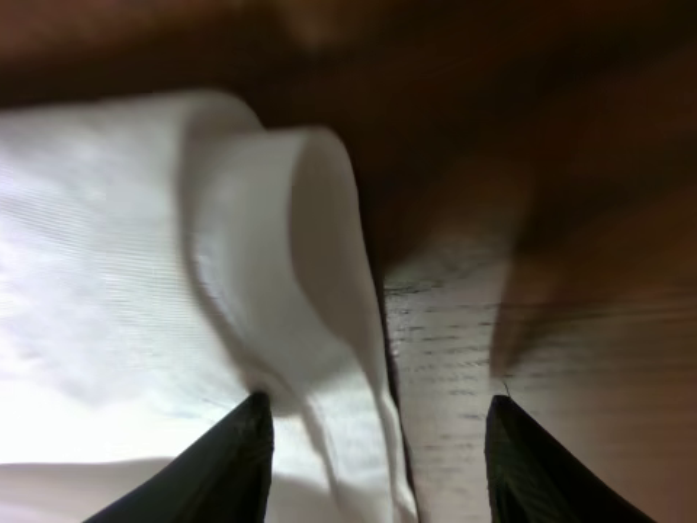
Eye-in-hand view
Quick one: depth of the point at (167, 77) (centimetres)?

approximately 8.3 centimetres

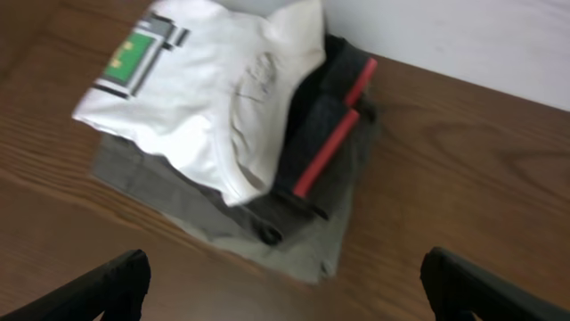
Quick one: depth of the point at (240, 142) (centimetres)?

approximately 27.4 centimetres

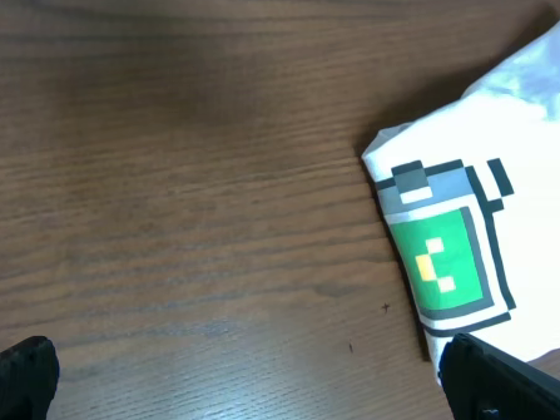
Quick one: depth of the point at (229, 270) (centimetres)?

approximately 26.7 centimetres

